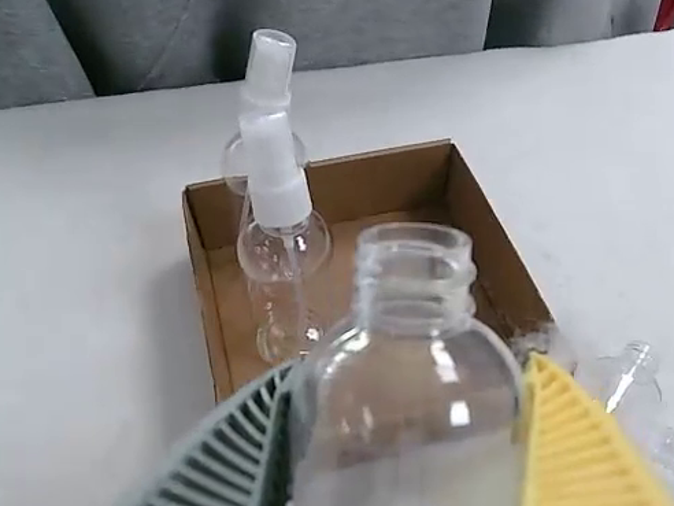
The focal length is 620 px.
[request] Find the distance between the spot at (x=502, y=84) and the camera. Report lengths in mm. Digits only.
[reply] 451
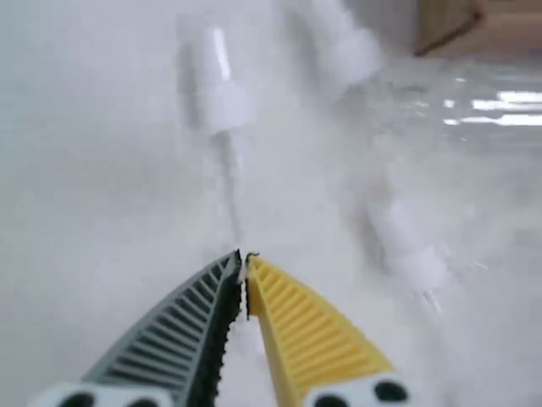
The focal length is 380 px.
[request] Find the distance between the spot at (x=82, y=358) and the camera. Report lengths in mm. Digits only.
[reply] 201
